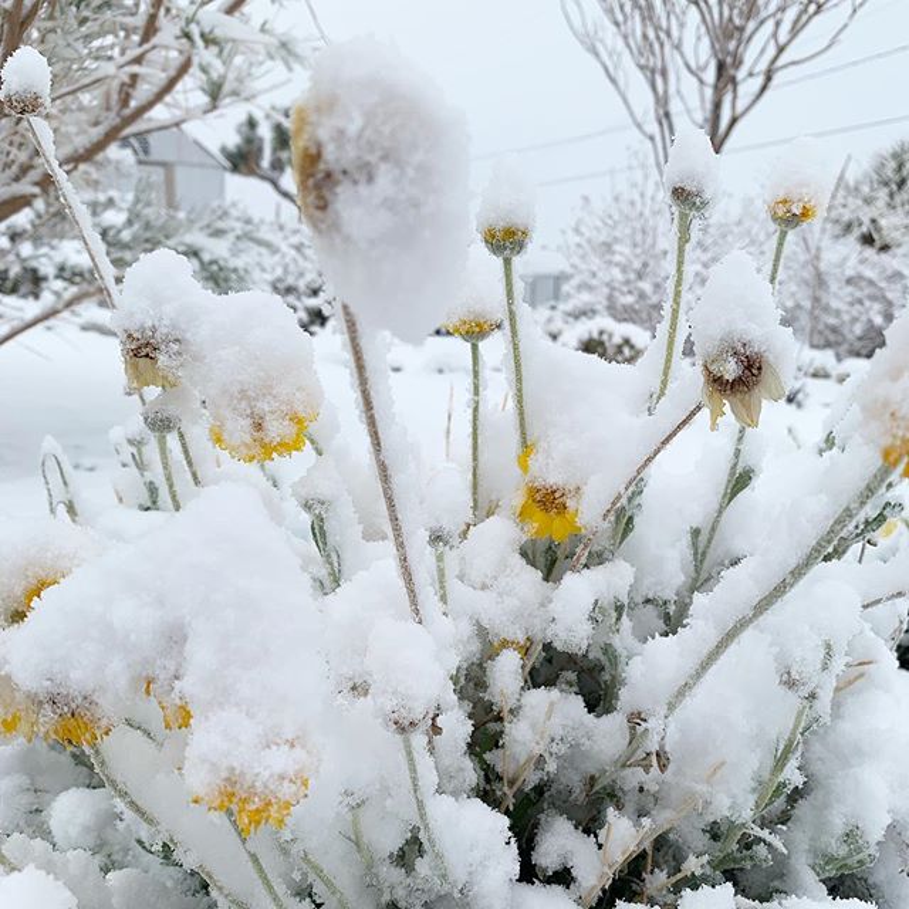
| measured depth of the thin plant stem seen at x=381, y=459 | 14.7 inches. |
| camera depth of the yellow flower seen at x=256, y=804 | 14.6 inches. |
| the green stem seen at x=780, y=587 camera range | 16.6 inches. |
| sensor-to-white snow cap seen at x=384, y=186 distance | 11.5 inches. |
| the spot at x=74, y=675 or the spot at x=399, y=239 nearer camera | The spot at x=399, y=239. |
| the spot at x=98, y=666 depth value | 15.8 inches. |
| the spot at x=158, y=610 range from camera | 15.9 inches. |
